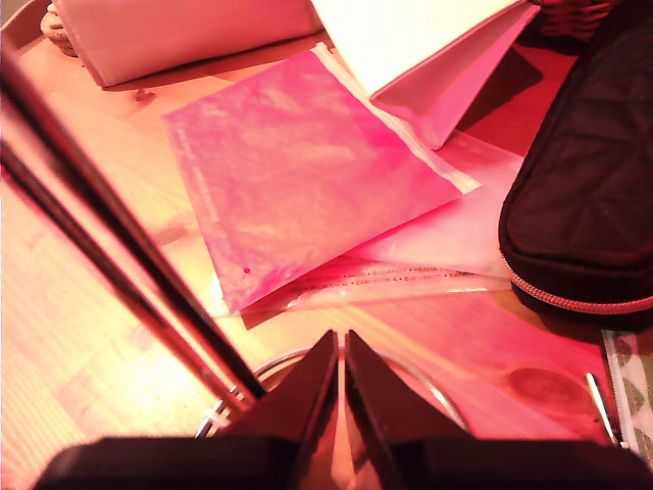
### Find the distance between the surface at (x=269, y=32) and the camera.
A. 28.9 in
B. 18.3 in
B

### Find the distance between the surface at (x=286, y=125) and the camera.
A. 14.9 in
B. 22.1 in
A

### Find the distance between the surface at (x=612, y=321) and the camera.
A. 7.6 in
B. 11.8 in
A

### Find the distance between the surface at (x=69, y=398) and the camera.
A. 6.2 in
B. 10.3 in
B

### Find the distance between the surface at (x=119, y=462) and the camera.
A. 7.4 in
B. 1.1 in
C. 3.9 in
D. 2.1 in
D

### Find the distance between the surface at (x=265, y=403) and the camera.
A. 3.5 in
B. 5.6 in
A

